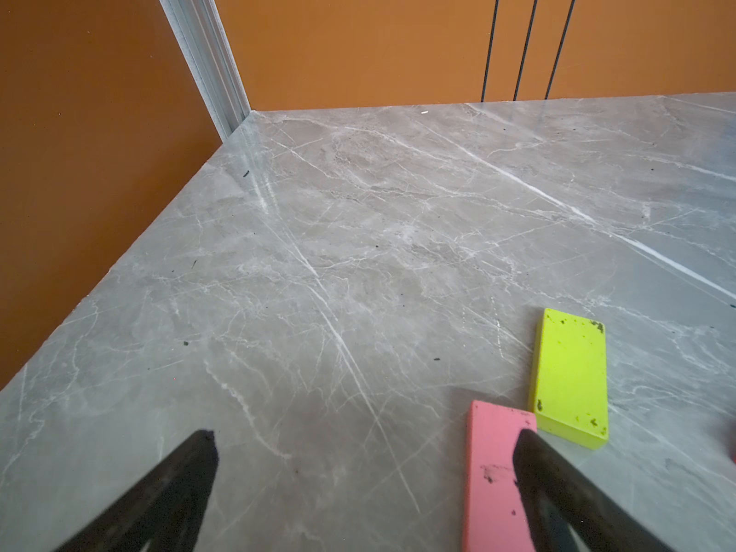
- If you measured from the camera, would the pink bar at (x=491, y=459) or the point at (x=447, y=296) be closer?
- The pink bar at (x=491, y=459) is in front.
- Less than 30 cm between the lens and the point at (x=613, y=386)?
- Yes.
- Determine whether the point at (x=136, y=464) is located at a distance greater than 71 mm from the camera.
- Yes.
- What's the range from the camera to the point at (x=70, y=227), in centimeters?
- About 24.9 cm.
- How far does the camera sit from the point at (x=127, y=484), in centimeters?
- Somewhere near 16.0 cm.
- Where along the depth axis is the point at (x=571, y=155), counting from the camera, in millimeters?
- 297 mm or so.
